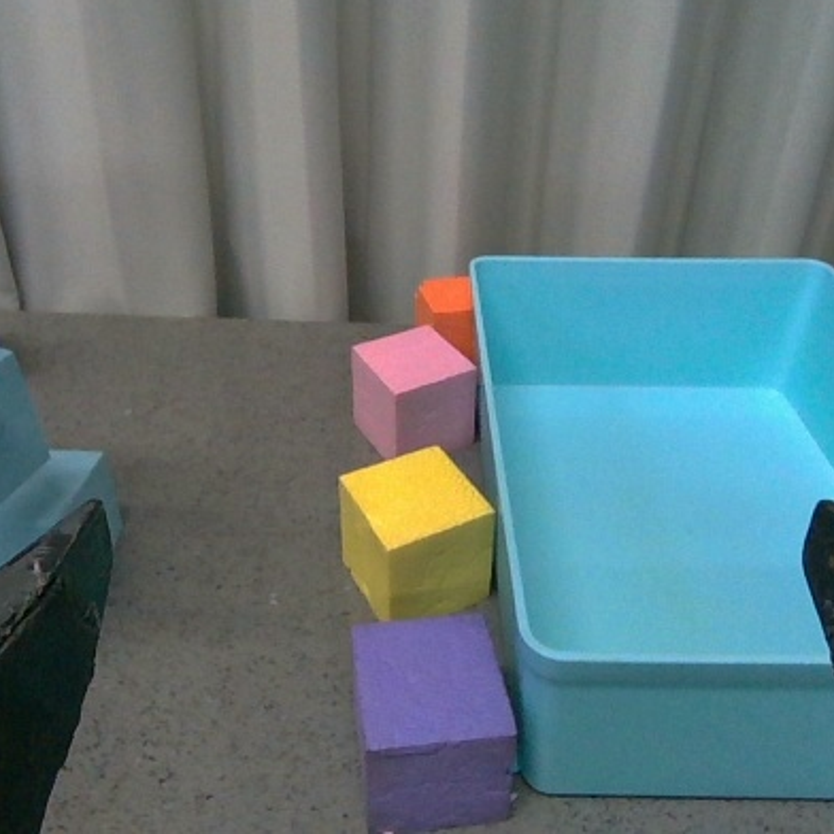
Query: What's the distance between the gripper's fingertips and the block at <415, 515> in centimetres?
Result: 31.7 centimetres.
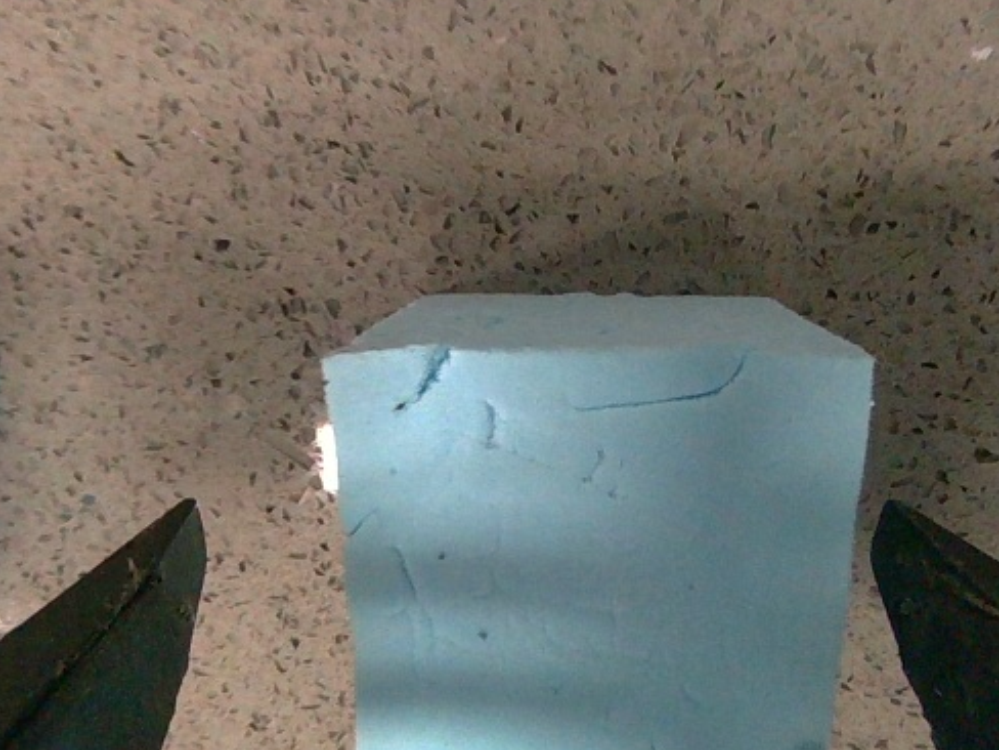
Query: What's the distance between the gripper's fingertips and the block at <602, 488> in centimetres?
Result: 2.0 centimetres.
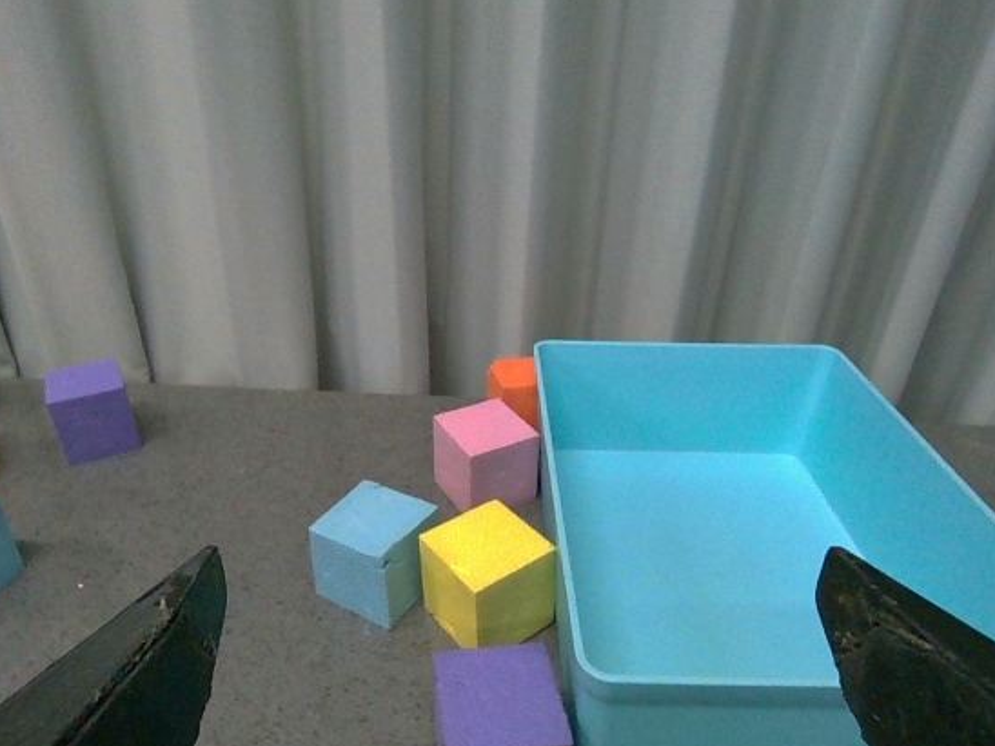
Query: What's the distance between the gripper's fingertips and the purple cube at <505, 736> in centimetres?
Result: 25.3 centimetres.
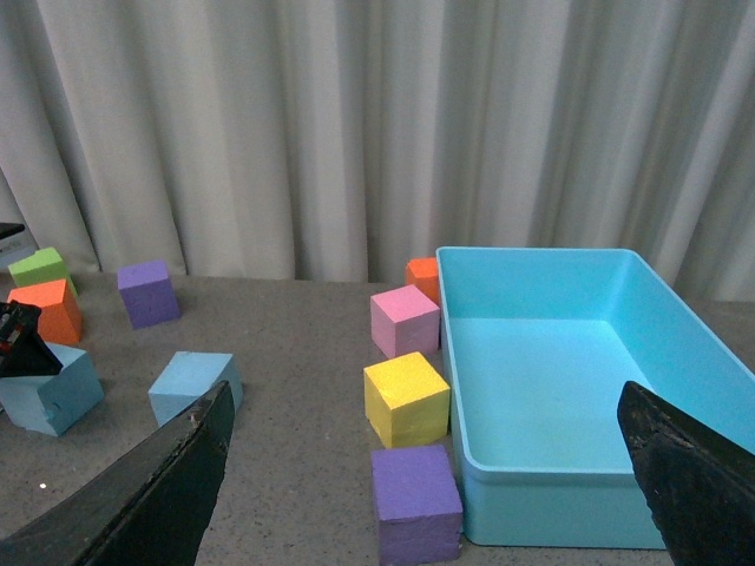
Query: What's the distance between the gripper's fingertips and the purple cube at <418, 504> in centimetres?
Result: 25.2 centimetres.
